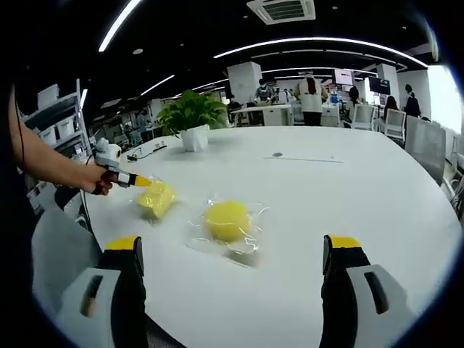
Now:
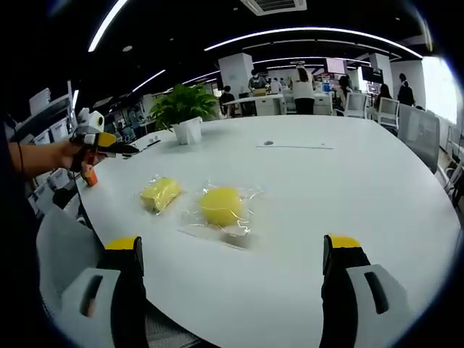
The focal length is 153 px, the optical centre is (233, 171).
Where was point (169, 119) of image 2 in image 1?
[176, 125]
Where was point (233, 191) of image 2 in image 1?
[241, 206]
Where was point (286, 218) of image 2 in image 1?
[294, 236]
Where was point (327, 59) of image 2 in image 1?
[335, 69]
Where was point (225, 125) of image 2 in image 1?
[233, 135]
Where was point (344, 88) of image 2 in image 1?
[354, 100]
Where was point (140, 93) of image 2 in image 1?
[148, 97]
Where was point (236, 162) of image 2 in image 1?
[244, 173]
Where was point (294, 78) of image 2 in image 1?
[302, 89]
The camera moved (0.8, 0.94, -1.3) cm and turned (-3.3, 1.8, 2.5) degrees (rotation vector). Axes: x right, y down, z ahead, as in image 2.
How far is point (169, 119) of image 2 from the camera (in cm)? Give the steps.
Match in image 1: (176, 125)
Lens distortion: too large to triangulate
Depth by eye ≈ 72.2 cm
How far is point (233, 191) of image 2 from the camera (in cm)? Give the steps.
Match in image 1: (241, 206)
Lens distortion: small
Corrected for the turn = (241, 206) rotated by (3.3, -1.8, -2.5) degrees = (237, 197)
Shift in y = 197 - 191 = 6 px, too small to triangulate
Depth by eye ≈ 29.3 cm
